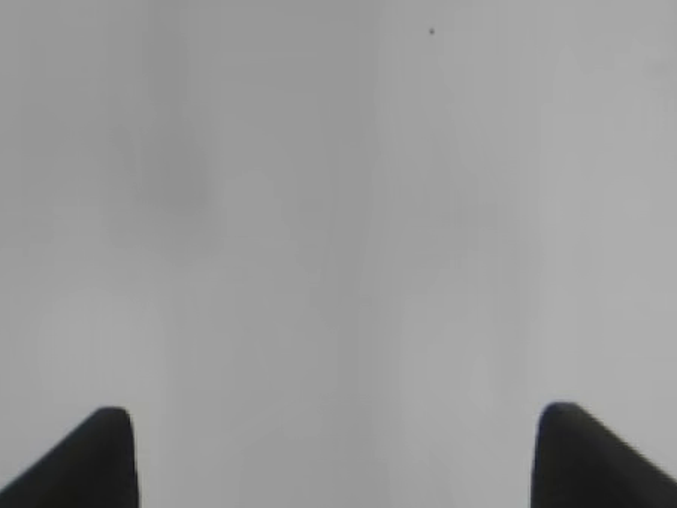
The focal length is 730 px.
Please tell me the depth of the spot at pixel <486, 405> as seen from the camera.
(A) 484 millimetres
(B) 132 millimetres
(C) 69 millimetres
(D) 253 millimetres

D

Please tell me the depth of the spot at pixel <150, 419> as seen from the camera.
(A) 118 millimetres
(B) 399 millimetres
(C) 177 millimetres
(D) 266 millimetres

D

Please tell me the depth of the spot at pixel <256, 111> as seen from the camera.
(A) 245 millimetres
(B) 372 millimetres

A

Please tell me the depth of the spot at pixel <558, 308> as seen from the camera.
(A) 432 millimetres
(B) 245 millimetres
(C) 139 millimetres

B

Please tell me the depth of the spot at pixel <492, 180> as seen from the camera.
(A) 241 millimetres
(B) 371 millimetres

A

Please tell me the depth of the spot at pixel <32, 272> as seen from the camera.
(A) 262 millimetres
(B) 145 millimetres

A

